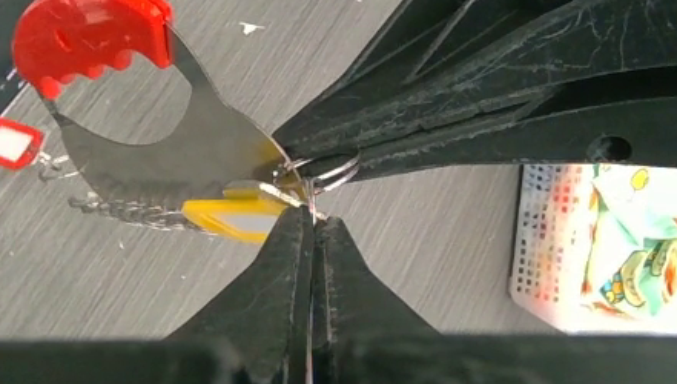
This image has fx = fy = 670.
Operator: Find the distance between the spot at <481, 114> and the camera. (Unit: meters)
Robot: It's 0.160 m away.
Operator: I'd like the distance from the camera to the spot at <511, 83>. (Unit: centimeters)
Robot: Looks like 15.2 cm.
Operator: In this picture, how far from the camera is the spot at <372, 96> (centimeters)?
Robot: 17.2 cm.
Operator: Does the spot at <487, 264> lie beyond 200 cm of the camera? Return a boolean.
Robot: False
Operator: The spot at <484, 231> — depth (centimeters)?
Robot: Around 73.6 cm.
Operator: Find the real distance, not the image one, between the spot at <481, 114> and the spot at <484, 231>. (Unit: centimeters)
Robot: Close to 59.3 cm.
